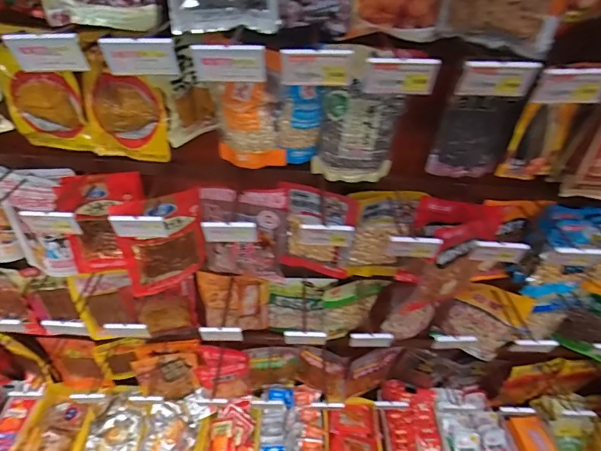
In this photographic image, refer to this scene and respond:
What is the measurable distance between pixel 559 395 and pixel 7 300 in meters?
1.859

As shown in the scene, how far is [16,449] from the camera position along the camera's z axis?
1185 mm

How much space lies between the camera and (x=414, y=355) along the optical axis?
1.258 meters

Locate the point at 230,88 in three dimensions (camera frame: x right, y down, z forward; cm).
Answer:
(-11.7, -22.9, 66.7)

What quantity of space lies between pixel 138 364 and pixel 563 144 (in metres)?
1.206

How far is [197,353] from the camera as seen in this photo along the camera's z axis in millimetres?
1189

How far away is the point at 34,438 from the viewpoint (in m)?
1.190

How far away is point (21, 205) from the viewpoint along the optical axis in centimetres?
81.0

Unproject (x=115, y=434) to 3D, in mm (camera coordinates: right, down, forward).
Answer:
(-562, 632, 1211)

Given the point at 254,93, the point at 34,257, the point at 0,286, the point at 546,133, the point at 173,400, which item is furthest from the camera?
the point at 173,400

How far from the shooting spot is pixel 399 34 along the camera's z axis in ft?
2.022

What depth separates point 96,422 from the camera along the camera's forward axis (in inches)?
48.74

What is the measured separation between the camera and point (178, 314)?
116.6 centimetres

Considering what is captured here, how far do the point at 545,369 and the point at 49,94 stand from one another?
1481mm

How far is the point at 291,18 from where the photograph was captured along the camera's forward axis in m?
0.590

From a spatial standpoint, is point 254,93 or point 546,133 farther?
point 546,133

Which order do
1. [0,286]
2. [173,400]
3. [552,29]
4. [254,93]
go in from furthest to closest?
[173,400] → [0,286] → [254,93] → [552,29]

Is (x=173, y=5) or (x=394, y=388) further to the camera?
(x=394, y=388)

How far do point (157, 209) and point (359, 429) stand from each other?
102.3 centimetres

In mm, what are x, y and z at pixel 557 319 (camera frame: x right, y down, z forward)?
(725, 264, 1130)

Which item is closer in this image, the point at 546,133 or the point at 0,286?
the point at 546,133

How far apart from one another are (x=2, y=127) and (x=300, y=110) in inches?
20.77

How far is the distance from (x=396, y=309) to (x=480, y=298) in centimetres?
23.6
